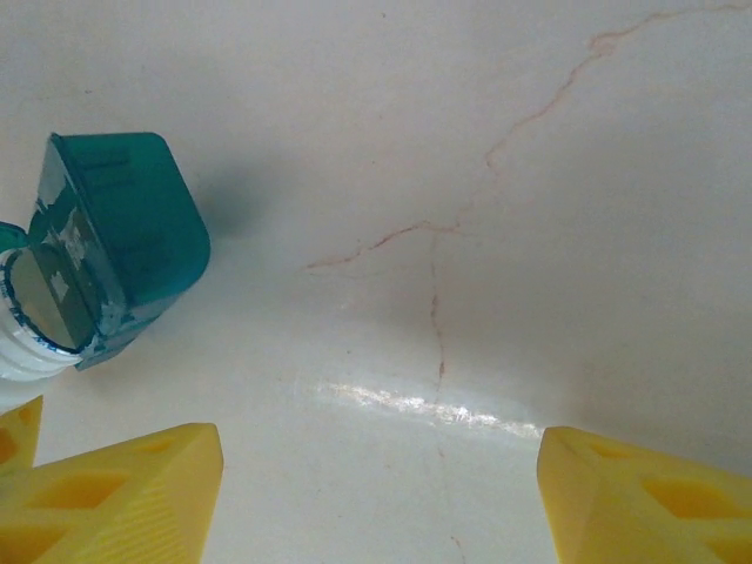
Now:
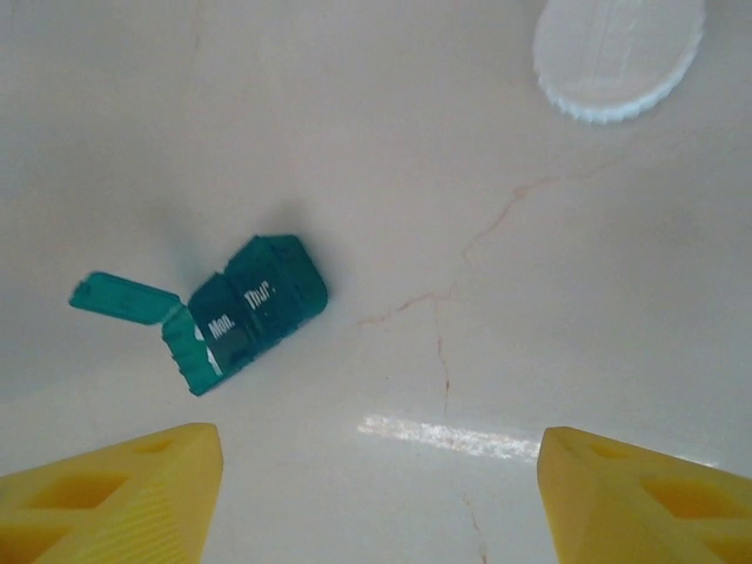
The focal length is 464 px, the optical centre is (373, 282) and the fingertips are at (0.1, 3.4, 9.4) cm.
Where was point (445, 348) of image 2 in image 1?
[442, 308]
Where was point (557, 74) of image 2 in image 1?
out of view
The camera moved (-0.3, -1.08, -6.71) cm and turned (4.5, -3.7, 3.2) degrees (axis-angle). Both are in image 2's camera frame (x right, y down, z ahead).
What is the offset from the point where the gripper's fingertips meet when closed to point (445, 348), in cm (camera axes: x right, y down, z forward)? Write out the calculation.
Match in image 1: (442, 308)
Lens distortion: small
Corrected for the turn = (442, 308) rotated by (-4.5, 3.7, -3.2) degrees = (476, 340)
Parallax in x = 476 - 445 = 31 px
Pixels from centre = 476 - 373 = 103 px
Depth = (focal length * move right - pixels from centre * move ahead) / parallax = (464 * (-0.3) - 103 * (-6.71)) / 31 = (-139.2 - (-691.13)) / 31 = 551.93 / 31 = 17.8 cm
Right of the camera = (x - centre x) * depth / focal length = (445 - 373) * 17.8 / 464 = 2.8 cm
Down from the camera = (y - centre y) * depth / focal length = (348 - 282) * 17.8 / 464 = 2.5 cm
Offset = (right, down, depth) - fingertips = (2.8, 2.5, 17.8) - (0.1, 3.4, 9.4) = (2.7, -0.9, 8.4) cm
Between the fingers? no
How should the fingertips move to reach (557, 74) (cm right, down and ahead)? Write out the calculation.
Match in image 1: out of view, so can't triangulate
Depth by eye ≈ 13.0 cm
Right of the camera = (x - centre x) * depth / focal length = (557 - 373) * 13.0 / 464 = 5.2 cm
Down from the camera = (y - centre y) * depth / focal length = (74 - 282) * 13.0 / 464 = -5.8 cm
Offset = (right, down, depth) - fingertips = (5.2, -5.8, 13.0) - (0.1, 3.4, 9.4) = (5.1, -9.2, 3.6) cm
Between the fingers? no
